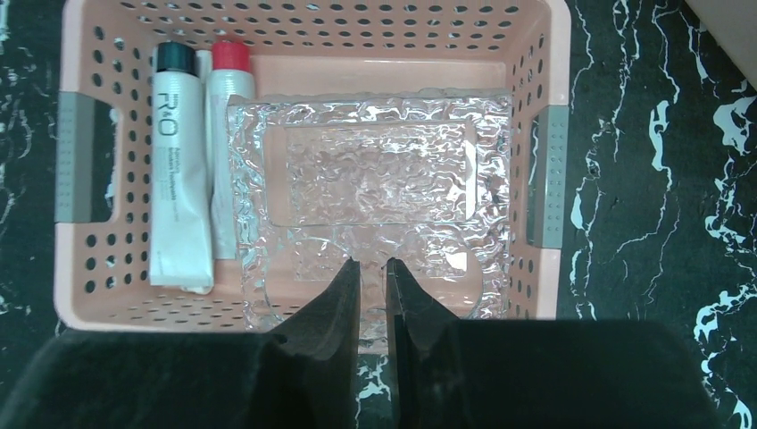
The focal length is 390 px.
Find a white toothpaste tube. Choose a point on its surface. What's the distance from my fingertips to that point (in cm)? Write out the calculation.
Where the fingertips would meet: pixel (358, 264), depth ≈ 14.9 cm
White toothpaste tube: pixel (179, 227), depth ≈ 27.9 cm
Forward = object depth - fingertip depth = 27.9 - 14.9 = 13.0 cm
Right of the fingertips ≈ -13.7 cm
Down from the fingertips ≈ -1.1 cm
Straight-line distance = √(forward² + right² + down²) = √(13.0² + (-13.7)² + (-1.1)²) = 18.9 cm
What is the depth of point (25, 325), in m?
0.32
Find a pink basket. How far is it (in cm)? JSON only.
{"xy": [348, 46], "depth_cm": 28.4}
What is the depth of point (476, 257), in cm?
15.1
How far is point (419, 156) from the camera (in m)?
0.14
